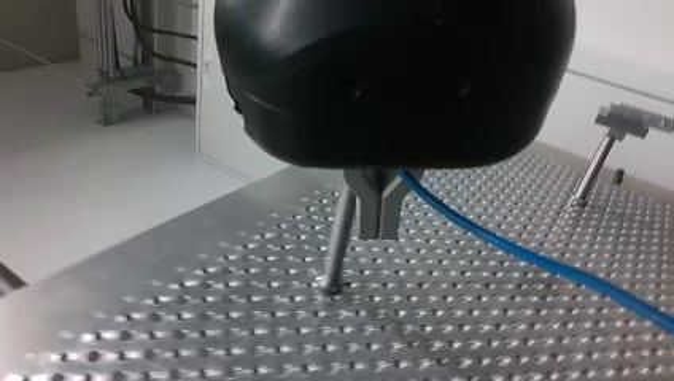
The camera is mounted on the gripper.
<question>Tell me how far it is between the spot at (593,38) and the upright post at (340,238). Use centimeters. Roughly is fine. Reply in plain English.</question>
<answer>The distance is about 116cm.</answer>
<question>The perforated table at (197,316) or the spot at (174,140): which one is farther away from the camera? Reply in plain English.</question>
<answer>The spot at (174,140) is the more distant one.</answer>
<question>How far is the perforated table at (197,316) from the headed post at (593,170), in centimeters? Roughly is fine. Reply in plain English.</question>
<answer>approx 43cm</answer>
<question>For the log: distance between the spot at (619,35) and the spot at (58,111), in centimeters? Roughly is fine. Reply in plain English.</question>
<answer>It's about 196cm.</answer>
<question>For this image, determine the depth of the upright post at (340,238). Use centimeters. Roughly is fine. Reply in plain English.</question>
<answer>The camera is 32cm from the upright post at (340,238).</answer>
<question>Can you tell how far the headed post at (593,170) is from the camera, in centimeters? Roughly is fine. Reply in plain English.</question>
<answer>It's about 52cm away.</answer>
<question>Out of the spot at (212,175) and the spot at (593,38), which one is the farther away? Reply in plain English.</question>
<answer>It would be the spot at (212,175).</answer>
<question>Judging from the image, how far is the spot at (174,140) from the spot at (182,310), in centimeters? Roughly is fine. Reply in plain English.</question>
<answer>It comes to 174cm.</answer>
